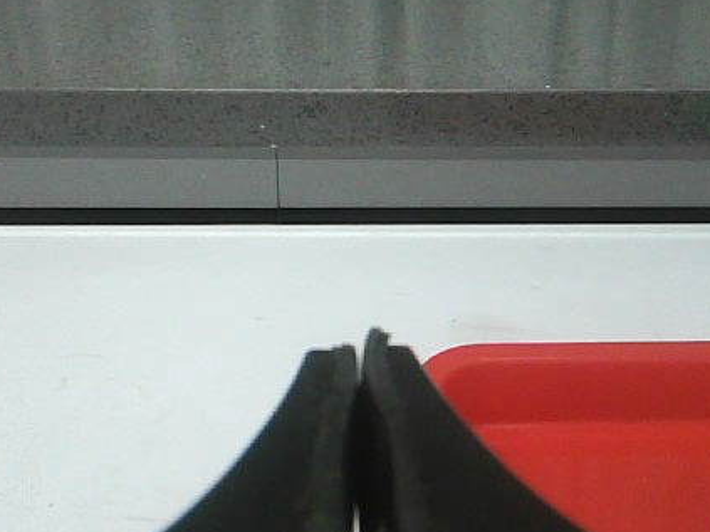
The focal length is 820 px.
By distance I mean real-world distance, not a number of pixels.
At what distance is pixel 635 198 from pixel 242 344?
0.969ft

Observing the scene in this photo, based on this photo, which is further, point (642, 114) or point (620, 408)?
point (642, 114)

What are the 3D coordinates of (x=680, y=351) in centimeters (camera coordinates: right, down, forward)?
(14.9, 3.9, 38.3)

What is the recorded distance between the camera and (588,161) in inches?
21.71

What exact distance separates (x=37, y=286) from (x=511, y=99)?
0.311 m

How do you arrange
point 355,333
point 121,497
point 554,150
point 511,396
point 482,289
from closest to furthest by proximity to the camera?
point 121,497, point 511,396, point 355,333, point 482,289, point 554,150

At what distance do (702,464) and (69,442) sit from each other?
0.915 feet

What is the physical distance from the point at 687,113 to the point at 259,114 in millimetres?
272

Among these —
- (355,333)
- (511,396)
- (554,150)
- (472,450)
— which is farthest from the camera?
(554,150)

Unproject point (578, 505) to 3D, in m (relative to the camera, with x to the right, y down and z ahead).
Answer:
(0.091, 0.097, 0.344)

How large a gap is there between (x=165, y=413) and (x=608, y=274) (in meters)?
0.276

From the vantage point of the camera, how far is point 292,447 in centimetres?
9.1

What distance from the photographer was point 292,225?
56.8cm

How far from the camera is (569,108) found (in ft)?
1.699

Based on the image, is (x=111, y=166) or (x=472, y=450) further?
(x=111, y=166)

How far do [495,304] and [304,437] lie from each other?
15.49 inches

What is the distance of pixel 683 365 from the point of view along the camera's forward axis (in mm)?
379

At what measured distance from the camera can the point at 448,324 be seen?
46.1cm

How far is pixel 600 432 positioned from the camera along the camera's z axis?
1.246 feet

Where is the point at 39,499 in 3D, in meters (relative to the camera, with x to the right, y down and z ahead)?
(-0.130, 0.096, 0.350)

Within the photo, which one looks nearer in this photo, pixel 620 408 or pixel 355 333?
pixel 620 408

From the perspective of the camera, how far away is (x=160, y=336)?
17.75 inches

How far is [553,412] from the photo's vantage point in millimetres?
382
